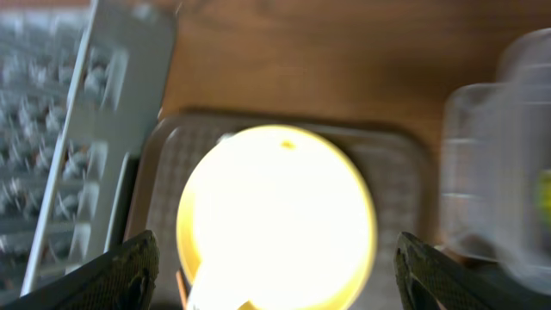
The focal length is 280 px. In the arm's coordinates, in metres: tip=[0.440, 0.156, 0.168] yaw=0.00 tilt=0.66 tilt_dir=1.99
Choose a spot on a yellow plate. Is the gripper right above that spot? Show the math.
Yellow plate: pixel (276, 219)
Going straight down, the gripper lands at: (330, 222)
Gap right in the picture: about -0.050 m
Gap up in the picture: about 0.001 m
Picture right, in the arm's axes = (cos(yaw), sin(yaw)) = (cos(0.00), sin(0.00)) = (1.000, 0.000)
Picture up, in the arm's axes = (-sin(yaw), cos(yaw)) = (0.000, 1.000)
Move = gap right * picture right + gap up * picture up = -0.050 * (1.000, 0.000) + 0.001 * (0.000, 1.000) = (-0.050, 0.001) m
Goal = tip + move = (0.440, 0.156) + (-0.050, 0.001) = (0.390, 0.157) m
Length of the move = sqrt((-0.050)^2 + 0.001^2) = 0.050 m
Lined up (within 0.02 m)? 0.050 >= 0.02, so no
